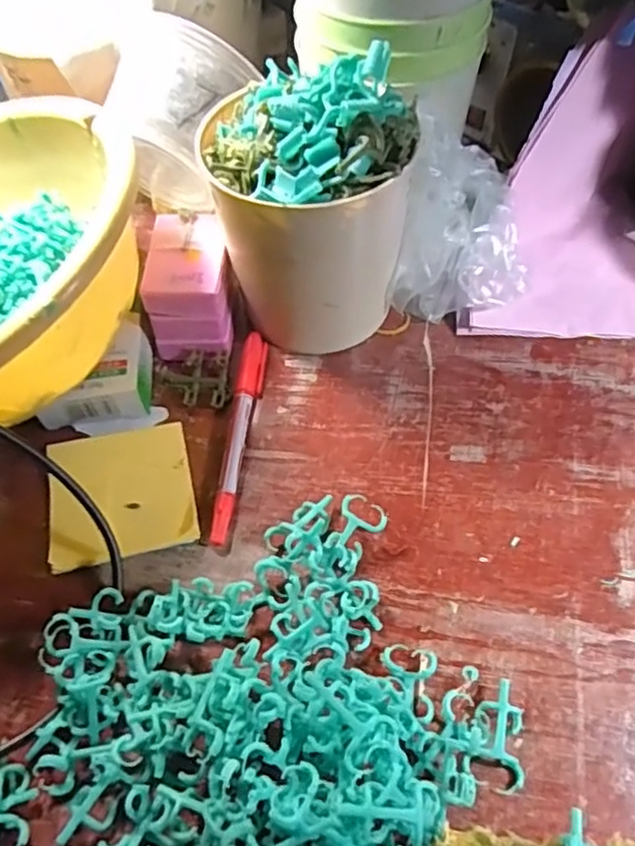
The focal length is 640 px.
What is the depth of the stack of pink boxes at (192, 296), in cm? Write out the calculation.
Edge pixels: (169, 215), (183, 359)
True span parallel to the image plane ≈ 8.9 cm
Span in pixels = √((183 - 169)² + (359 - 215)²) = 145 px
Distance from the camera = focal length × true span / span in pixels = 640 × 8.9 / 145 = 39.3 cm
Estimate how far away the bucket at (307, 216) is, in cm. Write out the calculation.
Edge pixels: (337, 57), (335, 353)
True span parallel to the image plane ≈ 16.6 cm
Span in pixels = √((337 - 335)² + (353 - 57)²) = 296 px
Distance from the camera = focal length × true span / span in pixels = 640 × 16.6 / 296 = 35.9 cm
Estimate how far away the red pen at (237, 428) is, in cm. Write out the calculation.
Edge pixels: (259, 334), (215, 549)
True span parallel to the image plane ≈ 12.5 cm
Span in pixels = √((259 - 215)² + (549 - 334)²) = 219 px
Distance from the camera = focal length × true span / span in pixels = 640 × 12.5 / 219 = 36.5 cm
